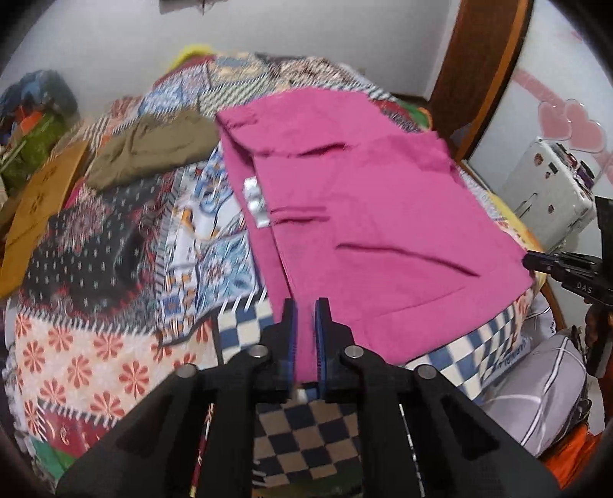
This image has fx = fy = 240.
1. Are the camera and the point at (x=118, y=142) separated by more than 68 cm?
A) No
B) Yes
A) No
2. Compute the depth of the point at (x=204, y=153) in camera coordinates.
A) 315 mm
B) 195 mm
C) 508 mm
A) 315 mm
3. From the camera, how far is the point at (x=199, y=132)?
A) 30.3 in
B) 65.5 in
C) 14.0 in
C) 14.0 in
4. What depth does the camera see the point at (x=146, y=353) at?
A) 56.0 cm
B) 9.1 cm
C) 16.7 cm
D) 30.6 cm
C) 16.7 cm
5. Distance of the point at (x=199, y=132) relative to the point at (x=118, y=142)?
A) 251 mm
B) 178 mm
B) 178 mm
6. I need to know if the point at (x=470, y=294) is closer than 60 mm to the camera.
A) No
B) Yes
A) No
